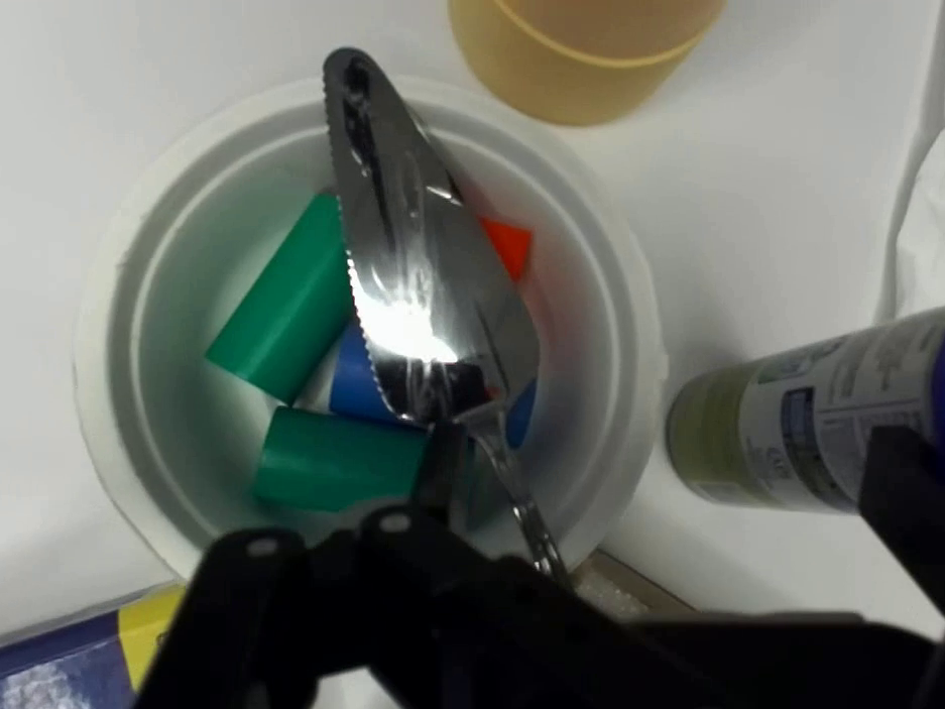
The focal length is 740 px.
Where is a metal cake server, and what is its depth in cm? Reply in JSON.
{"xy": [447, 324], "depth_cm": 20.6}
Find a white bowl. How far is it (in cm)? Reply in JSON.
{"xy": [173, 415], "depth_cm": 19.9}
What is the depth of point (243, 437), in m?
0.216
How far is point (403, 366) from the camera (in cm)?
20.3
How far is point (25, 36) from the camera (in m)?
0.246
